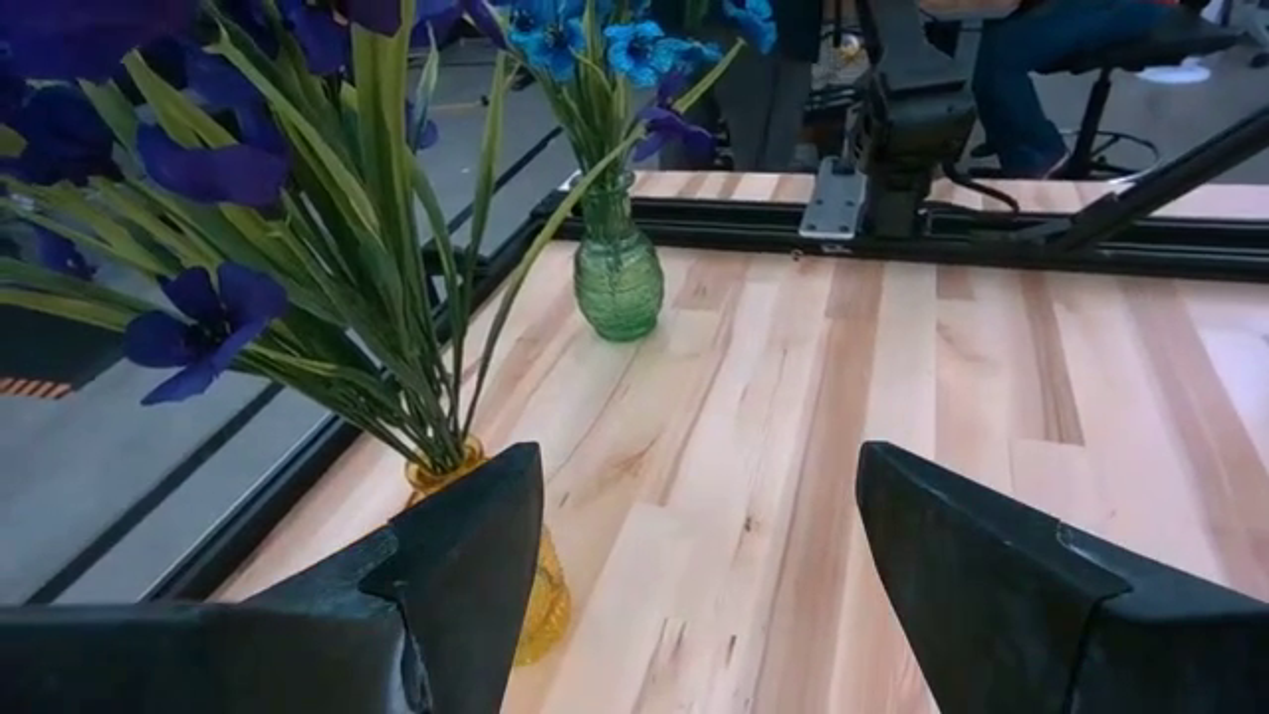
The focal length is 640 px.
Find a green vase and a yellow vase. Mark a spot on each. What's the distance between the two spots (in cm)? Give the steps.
Green vase: at (619, 278), depth ~ 50.7 cm
Yellow vase: at (548, 613), depth ~ 33.2 cm
Offset across the image ~ 19.9 cm
Depth offset = 50.7 - 33.2 = 17.5 cm
Straight-line distance = sqrt(offset across the image**2 + depth offset**2) = sqrt(19.9**2 + 17.5**2) = 26.5 cm
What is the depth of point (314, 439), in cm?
46.4
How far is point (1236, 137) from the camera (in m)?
0.46
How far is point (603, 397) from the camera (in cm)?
49.3
